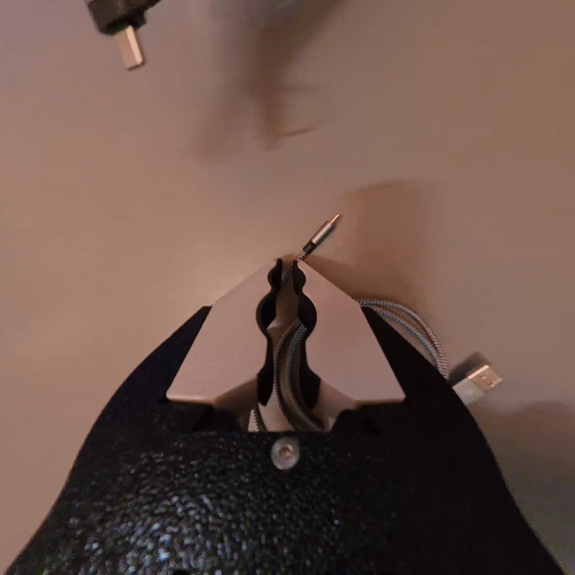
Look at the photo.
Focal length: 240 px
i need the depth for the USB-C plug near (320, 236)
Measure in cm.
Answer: 15
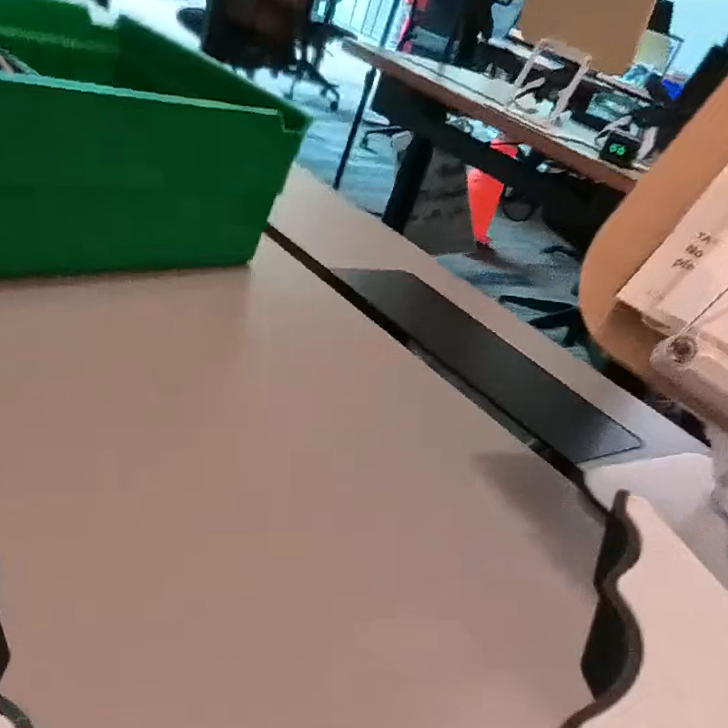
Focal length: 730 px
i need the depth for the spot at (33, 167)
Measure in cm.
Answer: 39
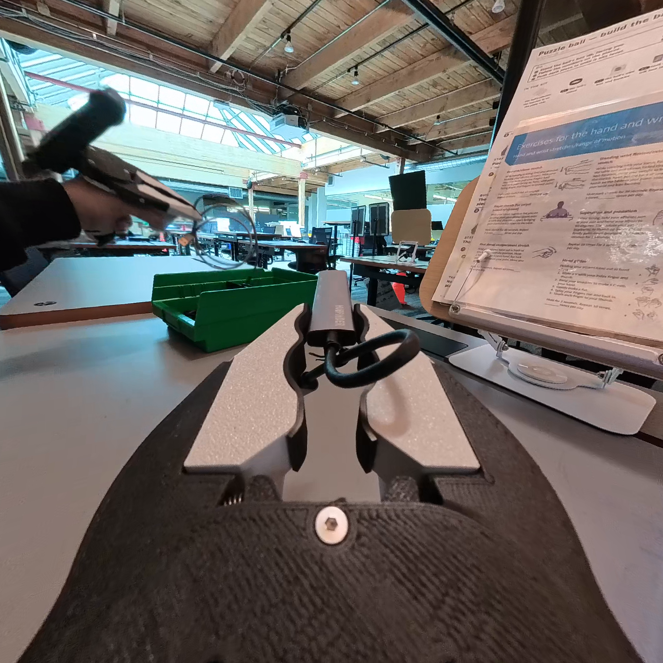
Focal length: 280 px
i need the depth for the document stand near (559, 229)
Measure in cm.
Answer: 33
